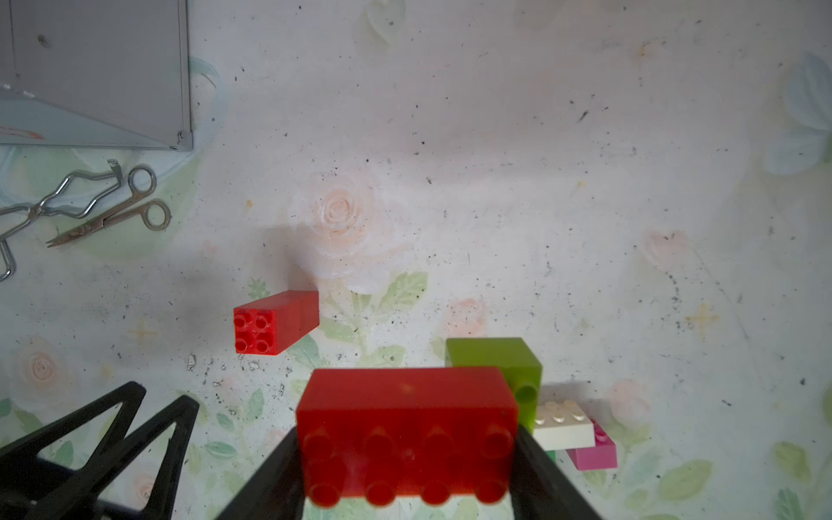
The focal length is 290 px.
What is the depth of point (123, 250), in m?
0.298
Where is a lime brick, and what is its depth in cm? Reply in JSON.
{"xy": [504, 352], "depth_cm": 11.3}
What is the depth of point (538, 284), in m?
0.259
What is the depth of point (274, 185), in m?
0.275
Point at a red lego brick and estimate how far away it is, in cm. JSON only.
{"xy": [403, 432], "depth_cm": 8.3}
